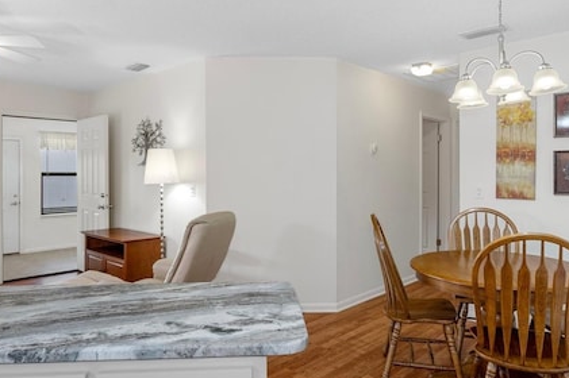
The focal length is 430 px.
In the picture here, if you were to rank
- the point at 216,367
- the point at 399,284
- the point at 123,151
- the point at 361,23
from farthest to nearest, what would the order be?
1. the point at 123,151
2. the point at 361,23
3. the point at 399,284
4. the point at 216,367

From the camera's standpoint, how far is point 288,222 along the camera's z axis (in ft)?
13.1

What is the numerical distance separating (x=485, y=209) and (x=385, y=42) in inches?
60.8

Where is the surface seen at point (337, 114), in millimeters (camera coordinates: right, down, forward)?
(488, -692, 3937)

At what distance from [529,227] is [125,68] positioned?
13.2ft

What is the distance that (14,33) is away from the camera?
3296mm

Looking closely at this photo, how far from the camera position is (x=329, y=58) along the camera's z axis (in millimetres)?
3916

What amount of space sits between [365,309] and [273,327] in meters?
3.16

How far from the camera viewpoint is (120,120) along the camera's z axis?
202 inches

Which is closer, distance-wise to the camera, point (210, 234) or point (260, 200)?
point (210, 234)

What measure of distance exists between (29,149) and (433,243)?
6.42 m

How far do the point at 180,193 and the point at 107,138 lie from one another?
1421mm

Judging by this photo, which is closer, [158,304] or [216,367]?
[216,367]

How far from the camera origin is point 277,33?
10.7ft

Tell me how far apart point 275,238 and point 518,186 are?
2097 millimetres

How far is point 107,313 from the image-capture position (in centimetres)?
121

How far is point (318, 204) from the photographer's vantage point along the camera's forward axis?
3966mm

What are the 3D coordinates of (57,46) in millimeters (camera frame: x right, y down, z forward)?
(-1919, -1210, 3660)

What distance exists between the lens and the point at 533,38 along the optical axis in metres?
3.35

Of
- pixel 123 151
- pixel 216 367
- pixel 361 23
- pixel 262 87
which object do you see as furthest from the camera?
pixel 123 151

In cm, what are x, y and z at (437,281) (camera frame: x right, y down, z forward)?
(81, 49, 227)

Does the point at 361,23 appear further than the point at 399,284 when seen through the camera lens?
Yes

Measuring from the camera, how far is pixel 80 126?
17.9 ft
